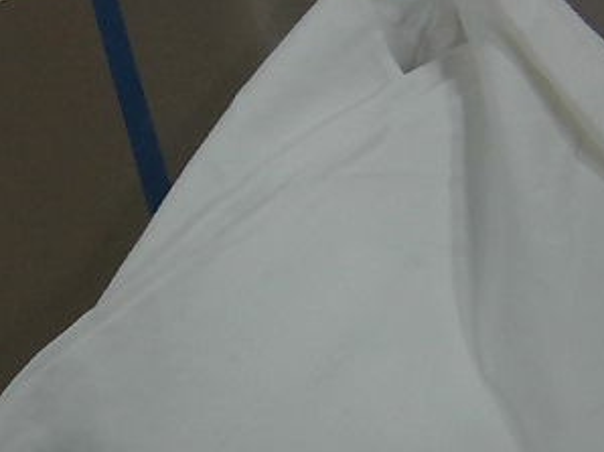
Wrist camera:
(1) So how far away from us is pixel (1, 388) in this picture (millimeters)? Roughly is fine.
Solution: 311
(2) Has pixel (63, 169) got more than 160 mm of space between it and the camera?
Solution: yes
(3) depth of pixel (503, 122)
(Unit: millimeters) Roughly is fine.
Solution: 353
